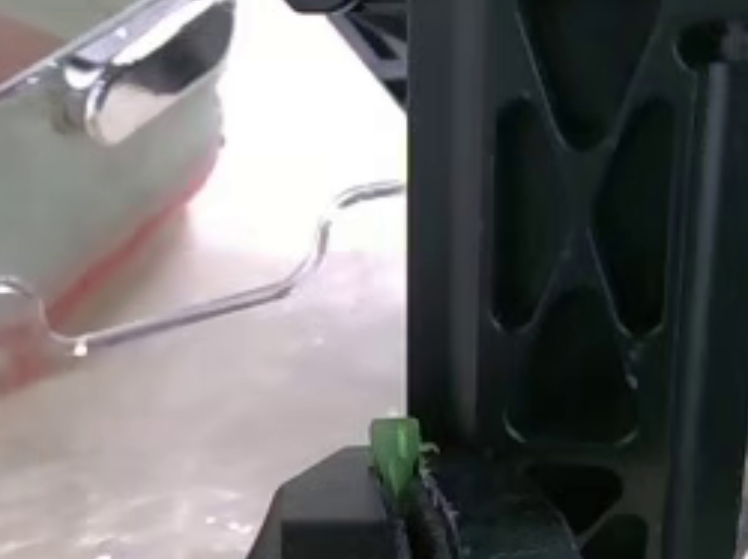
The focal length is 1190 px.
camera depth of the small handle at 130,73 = 23.5 centimetres.
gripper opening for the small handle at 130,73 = 1.9 centimetres.
